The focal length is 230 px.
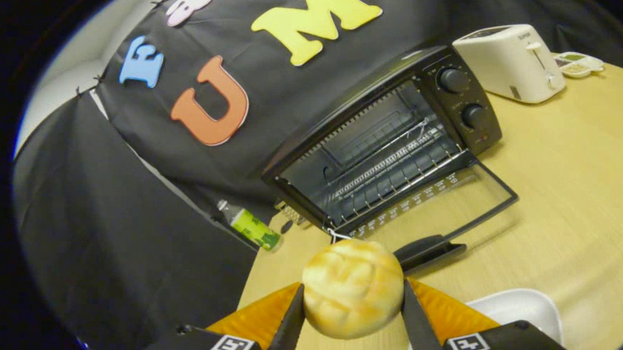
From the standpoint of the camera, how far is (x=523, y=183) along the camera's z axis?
19.4 centimetres

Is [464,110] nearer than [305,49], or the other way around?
[464,110]

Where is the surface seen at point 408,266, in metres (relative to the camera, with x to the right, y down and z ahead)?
(0.101, 0.112, 0.214)

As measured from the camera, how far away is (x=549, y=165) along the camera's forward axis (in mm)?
173

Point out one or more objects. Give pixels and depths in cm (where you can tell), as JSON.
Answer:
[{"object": "round golden bread bun", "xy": [353, 287], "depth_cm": 10.7}, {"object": "small dish", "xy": [579, 64]}, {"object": "black toaster oven", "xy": [383, 140], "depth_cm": 47.5}, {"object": "white pop-up toaster", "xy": [510, 62], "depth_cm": 22.1}, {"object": "wooden table", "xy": [575, 190]}, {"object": "green bottle", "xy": [252, 226], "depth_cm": 55.6}]

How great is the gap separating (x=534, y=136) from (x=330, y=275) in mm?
361

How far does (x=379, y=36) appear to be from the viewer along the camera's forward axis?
0.54m

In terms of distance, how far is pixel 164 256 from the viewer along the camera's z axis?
27.41 inches

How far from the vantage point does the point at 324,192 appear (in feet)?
1.33

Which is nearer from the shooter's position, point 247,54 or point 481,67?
point 481,67

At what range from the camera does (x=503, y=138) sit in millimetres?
278

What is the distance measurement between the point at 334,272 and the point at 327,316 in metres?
0.03

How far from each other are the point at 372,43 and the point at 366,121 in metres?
0.31

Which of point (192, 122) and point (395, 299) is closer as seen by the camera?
point (395, 299)

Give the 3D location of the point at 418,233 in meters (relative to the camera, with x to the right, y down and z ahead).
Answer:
(0.140, 0.087, 0.273)

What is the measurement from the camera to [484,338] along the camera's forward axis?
0.04 m

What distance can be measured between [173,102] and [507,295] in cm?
107.8

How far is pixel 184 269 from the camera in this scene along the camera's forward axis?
0.72 m
